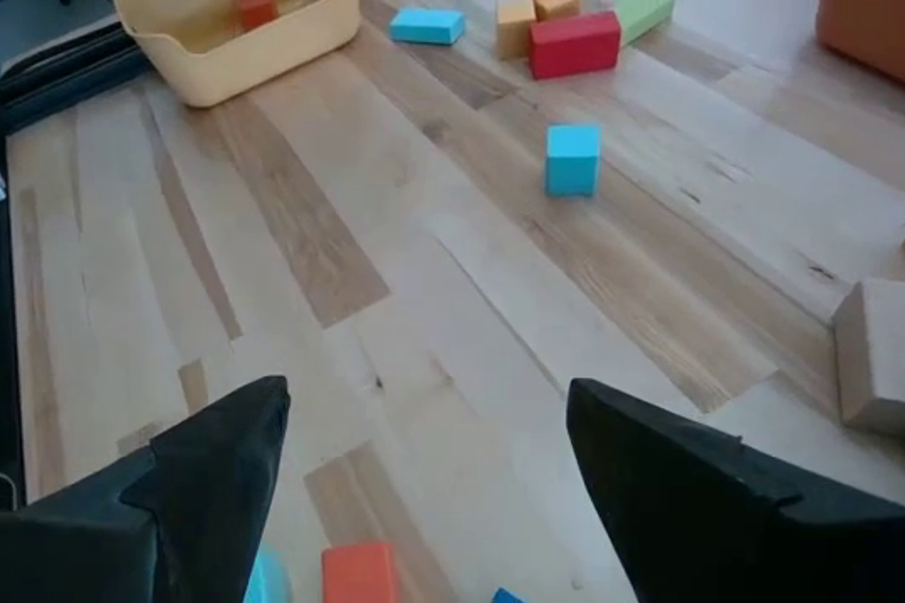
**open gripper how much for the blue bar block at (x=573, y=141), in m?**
Around 0.030 meters across.

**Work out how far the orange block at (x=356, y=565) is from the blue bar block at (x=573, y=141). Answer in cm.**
Close to 26.4 centimeters.

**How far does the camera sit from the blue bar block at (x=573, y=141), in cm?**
Its depth is about 32.9 centimeters.

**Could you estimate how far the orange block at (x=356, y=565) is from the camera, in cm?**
Approximately 22.4 centimeters.

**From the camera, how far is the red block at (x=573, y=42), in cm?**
The depth is 39.7 centimeters.

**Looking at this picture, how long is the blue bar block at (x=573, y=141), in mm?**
43 millimeters, roughly.

